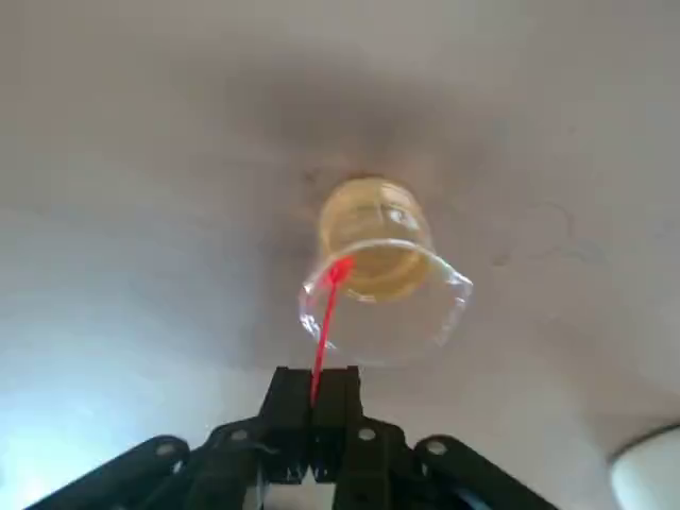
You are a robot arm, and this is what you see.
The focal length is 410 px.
Q1. Depth-wise, which is further back, the spot at pixel <410, 428> or the spot at pixel <138, 102>?
A1. spot at pixel <410, 428>

Q2. Depth-wise, which is further back, the spot at pixel <174, 265> or the spot at pixel <200, 16>?
A2. spot at pixel <174, 265>

Q3. Depth-wise, which is further back, the spot at pixel <359, 211> or the spot at pixel <572, 434>?
A3. spot at pixel <572, 434>

Q4. Depth reading at the spot at pixel <327, 89>, in cm? A rough figure will do.
A4. 24

Q5. Judging from the image, how far is the spot at pixel <572, 434> from the spot at pixel <410, 428>, in cm? A rough figure will do.
A5. 16

Q6. Between the spot at pixel <359, 211> and the spot at pixel <174, 265>, what's the distance, in cm? A rough figure will do.
A6. 16

Q7. What distance is there between the spot at pixel <138, 102> and the spot at pixel <200, 16>, in cm? A rough figure will do.
A7. 6

